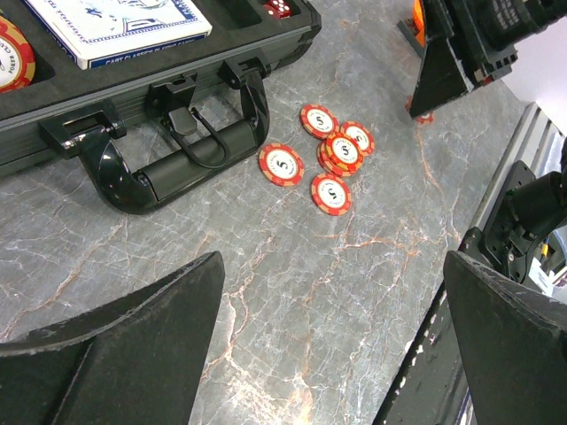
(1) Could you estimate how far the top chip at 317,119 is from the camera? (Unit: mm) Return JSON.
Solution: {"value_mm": 356}
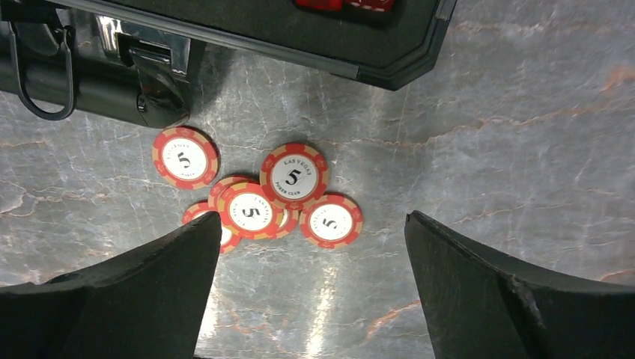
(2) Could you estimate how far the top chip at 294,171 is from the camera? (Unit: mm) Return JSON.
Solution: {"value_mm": 187}
